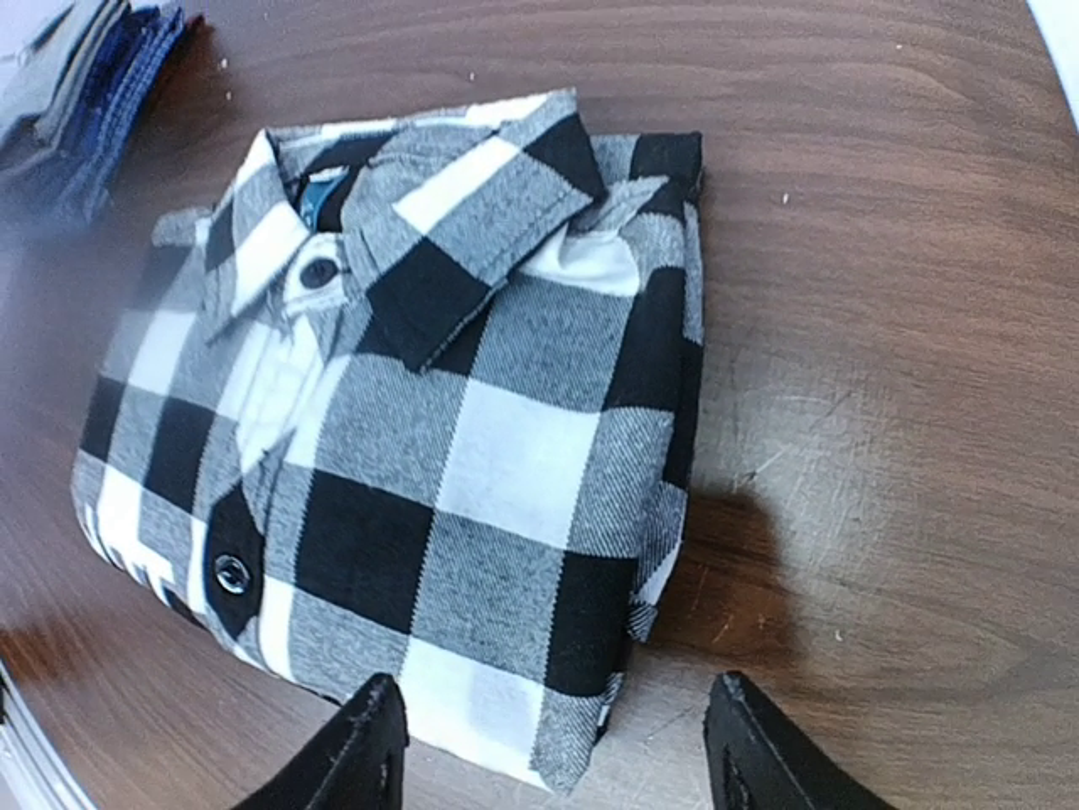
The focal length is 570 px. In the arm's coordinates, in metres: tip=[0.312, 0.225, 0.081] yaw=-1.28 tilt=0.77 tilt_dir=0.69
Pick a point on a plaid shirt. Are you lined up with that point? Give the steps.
Plaid shirt: pixel (388, 442)
Spot straight below the gripper: (613, 670)
Gap right in the picture ≈ -0.056 m
Gap up in the picture ≈ 0.058 m
Picture right, in the arm's axes = (cos(yaw), sin(yaw)) = (cos(-1.28), sin(-1.28)) = (0.287, -0.958)
Picture up, in the arm's axes = (-sin(yaw), cos(yaw)) = (0.958, 0.287)
Move = gap right * picture right + gap up * picture up = -0.056 * (0.287, -0.958) + 0.058 * (0.958, 0.287) = (0.039, 0.070) m
Target = tip + move = (0.312, 0.225) + (0.039, 0.070) = (0.351, 0.295) m
Distance to move = sqrt(0.039^2 + 0.070^2) = 0.080 m
Lined up (within 0.02 m)? 0.080 >= 0.02, so no
